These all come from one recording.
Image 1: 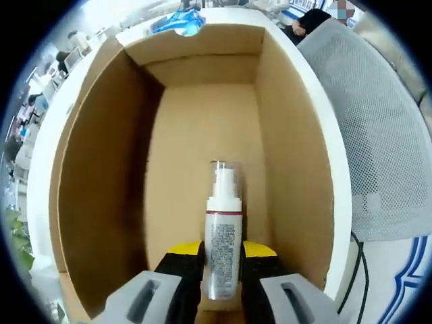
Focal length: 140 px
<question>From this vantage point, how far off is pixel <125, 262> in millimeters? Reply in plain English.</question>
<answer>99mm or so.</answer>
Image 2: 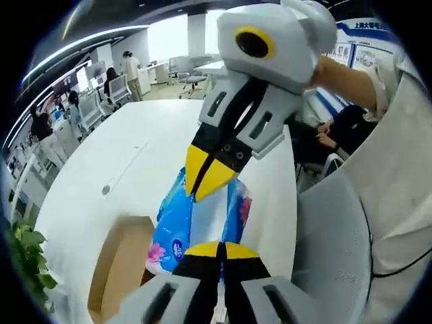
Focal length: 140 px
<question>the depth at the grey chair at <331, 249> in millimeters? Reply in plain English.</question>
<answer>Maybe 224mm.</answer>
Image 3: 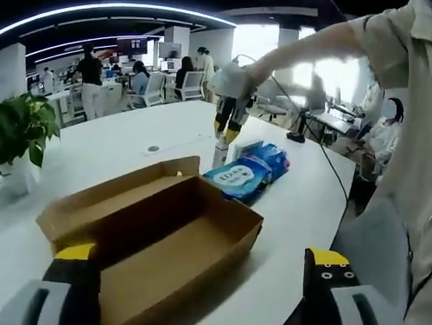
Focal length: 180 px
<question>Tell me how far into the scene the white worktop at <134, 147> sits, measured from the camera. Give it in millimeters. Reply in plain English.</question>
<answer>Roughly 615mm.</answer>
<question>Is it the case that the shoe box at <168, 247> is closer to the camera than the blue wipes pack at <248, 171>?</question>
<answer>yes</answer>
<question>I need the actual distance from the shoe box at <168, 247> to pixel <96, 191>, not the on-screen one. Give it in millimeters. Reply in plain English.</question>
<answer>Around 208mm.</answer>
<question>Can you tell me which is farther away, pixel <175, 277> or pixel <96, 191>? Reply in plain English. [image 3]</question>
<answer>My answer is pixel <96, 191>.</answer>
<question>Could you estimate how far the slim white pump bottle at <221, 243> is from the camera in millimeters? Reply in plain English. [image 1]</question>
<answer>94mm or so.</answer>
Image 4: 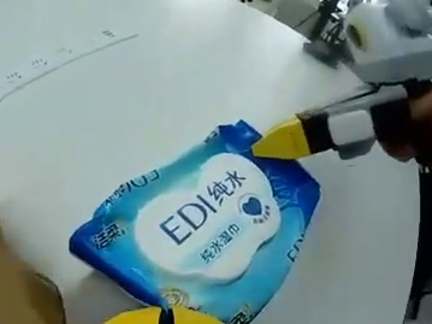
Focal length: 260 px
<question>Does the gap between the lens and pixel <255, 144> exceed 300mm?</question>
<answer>no</answer>
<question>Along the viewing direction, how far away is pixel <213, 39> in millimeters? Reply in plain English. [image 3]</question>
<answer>It's about 4894mm away.</answer>
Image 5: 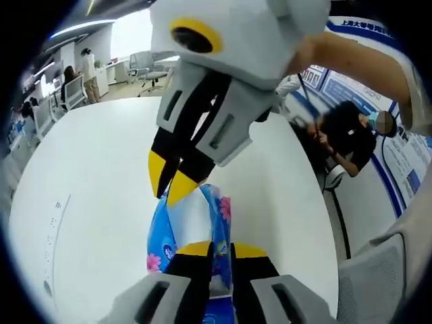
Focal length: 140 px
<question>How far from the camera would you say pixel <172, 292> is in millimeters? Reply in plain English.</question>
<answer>Roughly 43mm.</answer>
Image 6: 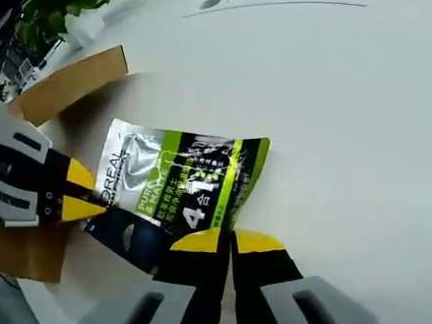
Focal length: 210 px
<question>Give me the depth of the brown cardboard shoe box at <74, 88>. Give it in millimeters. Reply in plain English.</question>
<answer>Looks like 168mm.</answer>
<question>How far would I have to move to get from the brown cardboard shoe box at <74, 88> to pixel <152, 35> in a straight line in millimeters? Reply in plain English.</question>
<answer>I get 198mm.</answer>
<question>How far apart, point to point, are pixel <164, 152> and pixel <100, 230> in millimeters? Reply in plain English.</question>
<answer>The distance is about 95mm.</answer>
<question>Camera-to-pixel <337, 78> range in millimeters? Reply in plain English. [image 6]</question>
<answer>143mm.</answer>
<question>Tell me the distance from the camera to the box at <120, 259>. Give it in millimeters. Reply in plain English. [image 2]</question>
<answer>It's about 219mm away.</answer>
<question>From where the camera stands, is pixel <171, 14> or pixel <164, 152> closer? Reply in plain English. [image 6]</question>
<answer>I'd say pixel <164, 152>.</answer>
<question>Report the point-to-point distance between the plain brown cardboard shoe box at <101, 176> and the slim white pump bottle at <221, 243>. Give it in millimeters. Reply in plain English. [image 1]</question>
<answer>Looks like 114mm.</answer>
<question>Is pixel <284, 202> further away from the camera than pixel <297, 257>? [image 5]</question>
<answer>yes</answer>
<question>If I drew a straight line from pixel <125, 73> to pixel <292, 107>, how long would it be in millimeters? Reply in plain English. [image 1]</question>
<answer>Around 164mm.</answer>
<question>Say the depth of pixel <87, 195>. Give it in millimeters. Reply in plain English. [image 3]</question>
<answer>Close to 325mm.</answer>
